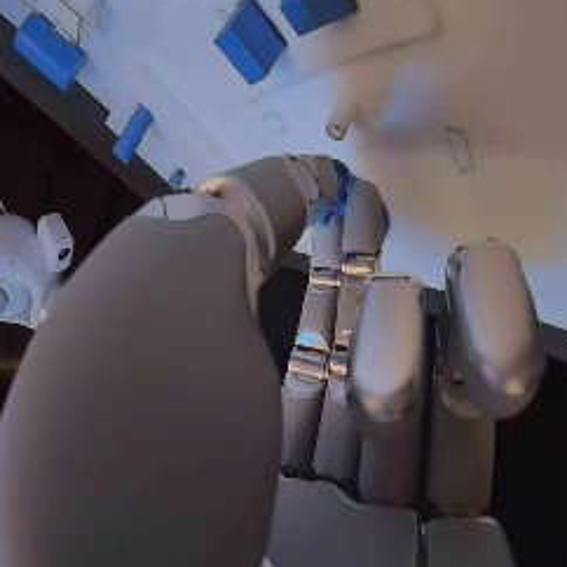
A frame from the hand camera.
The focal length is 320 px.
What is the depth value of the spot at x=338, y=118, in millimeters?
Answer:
127 mm
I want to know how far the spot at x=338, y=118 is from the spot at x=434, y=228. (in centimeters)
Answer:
8.3 cm
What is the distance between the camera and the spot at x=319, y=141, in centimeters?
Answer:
17.2 cm
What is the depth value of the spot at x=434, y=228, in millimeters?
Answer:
172 mm
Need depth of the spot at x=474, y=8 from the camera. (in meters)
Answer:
0.073 m
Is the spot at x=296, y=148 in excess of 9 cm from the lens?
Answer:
Yes
